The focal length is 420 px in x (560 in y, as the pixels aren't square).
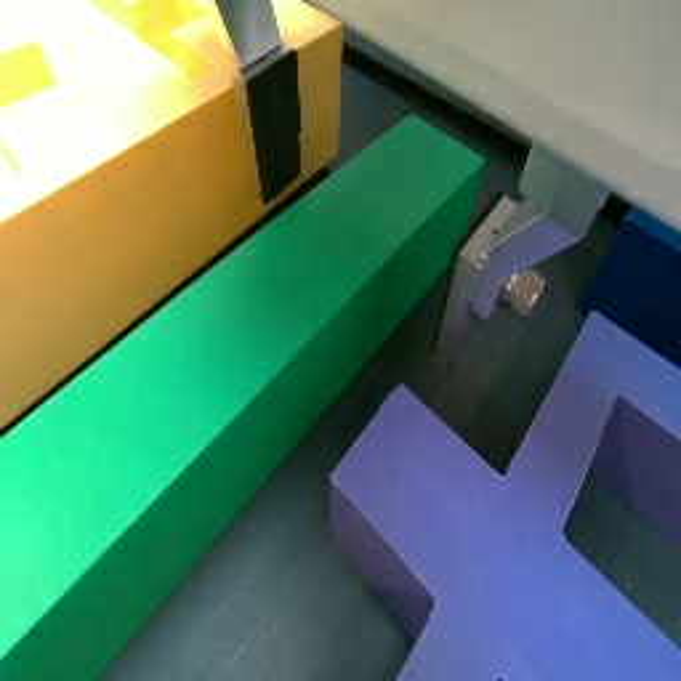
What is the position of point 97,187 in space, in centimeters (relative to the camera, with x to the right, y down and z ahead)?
(-7.3, -3.6, 12.8)

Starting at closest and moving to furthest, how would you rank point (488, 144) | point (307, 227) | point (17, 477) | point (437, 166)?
point (17, 477)
point (307, 227)
point (437, 166)
point (488, 144)

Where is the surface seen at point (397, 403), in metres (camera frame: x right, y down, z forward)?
(0.018, 0.013, 0.116)

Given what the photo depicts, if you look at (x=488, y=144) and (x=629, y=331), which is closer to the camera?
(x=629, y=331)

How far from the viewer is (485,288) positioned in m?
0.120

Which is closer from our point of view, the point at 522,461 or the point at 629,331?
the point at 522,461

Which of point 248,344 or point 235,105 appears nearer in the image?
point 248,344

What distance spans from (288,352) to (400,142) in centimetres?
9.2

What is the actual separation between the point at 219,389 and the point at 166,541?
1.23 inches

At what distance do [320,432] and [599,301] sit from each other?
0.122m

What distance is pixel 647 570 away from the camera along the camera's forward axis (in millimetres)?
126

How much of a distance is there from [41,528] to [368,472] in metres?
0.075

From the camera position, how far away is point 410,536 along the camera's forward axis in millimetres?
98

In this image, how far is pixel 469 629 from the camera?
0.089 metres

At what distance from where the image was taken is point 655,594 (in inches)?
4.83

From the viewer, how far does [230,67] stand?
157mm

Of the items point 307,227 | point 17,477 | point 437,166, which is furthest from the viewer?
point 437,166

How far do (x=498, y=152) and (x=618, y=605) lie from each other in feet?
0.627

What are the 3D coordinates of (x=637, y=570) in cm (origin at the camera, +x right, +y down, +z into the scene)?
(9.3, 5.3, 12.6)

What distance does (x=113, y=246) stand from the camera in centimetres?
14.1

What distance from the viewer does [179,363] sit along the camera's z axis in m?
0.112

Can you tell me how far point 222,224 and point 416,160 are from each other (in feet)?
0.270

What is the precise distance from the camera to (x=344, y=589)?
0.396ft
